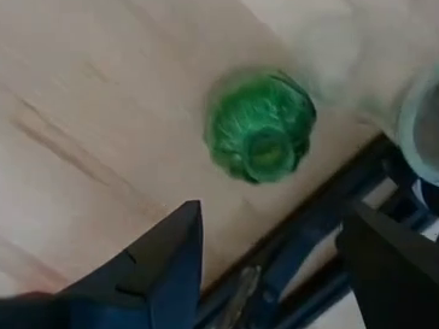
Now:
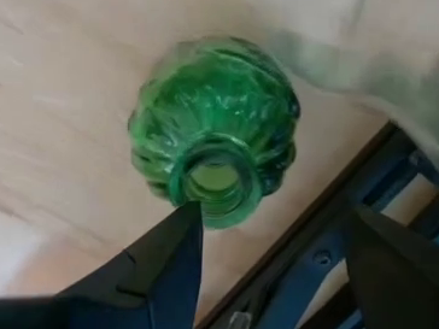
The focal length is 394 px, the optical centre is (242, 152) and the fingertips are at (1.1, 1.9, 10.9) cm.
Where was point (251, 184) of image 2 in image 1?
[288, 157]
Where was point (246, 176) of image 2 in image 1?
[286, 152]
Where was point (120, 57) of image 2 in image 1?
[195, 72]
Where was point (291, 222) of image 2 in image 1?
[296, 203]
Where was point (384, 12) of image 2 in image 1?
[372, 66]
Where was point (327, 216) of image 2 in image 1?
[323, 200]
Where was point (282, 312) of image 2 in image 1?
[287, 263]
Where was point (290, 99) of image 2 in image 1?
[311, 111]
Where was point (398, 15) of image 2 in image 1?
[380, 67]
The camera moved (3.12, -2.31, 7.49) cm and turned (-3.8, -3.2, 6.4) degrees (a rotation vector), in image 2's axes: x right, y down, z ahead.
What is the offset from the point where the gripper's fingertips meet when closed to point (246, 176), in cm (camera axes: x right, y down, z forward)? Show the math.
Same point in image 1: (286, 152)
Lens distortion: small
Without the rotation = (286, 152) rotated by (3.8, 3.2, -6.4) degrees = (307, 120)
Shift in x = 307 - 246 = 61 px
Pixels from centre = 307 - 242 = 65 px
Depth = (focal length * move right - pixels from centre * move ahead) / shift = (394 * 3.12 - 65 * 7.49) / 61 = (1229.28 - 486.85) / 61 = 742.43 / 61 = 12.2 cm
Right of the camera = (x - centre x) * depth / focal length = (246 - 242) * 12.2 / 394 = 0.1 cm
Down from the camera = (y - centre y) * depth / focal length = (176 - 152) * 12.2 / 394 = 0.7 cm
Offset = (right, down, depth) - fingertips = (0.1, 0.7, 12.2) - (1.1, 1.9, 10.9) = (-1.0, -1.2, 1.3) cm
Between the fingers? no
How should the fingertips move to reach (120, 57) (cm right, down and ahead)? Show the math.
Same point in image 1: (195, 72)
Lens distortion: small
Without the rotation = (195, 72) rotated by (3.8, 3.2, -6.4) degrees = (206, 50)
Shift in x = 206 - 120 = 86 px
Pixels from centre = 206 - 242 = -36 px
Depth = (focal length * move right - pixels from centre * move ahead) / shift = (394 * 3.12 - (-36) * 7.49) / 86 = (1229.28 - (-269.64)) / 86 = 1498.92 / 86 = 17.4 cm
Right of the camera ~ -5.5 cm
Down from the camera ~ -4.3 cm
Offset = (right, down, depth) - fingertips = (-5.5, -4.3, 17.4) - (1.1, 1.9, 10.9) = (-6.6, -6.2, 6.5) cm
Between the fingers? no
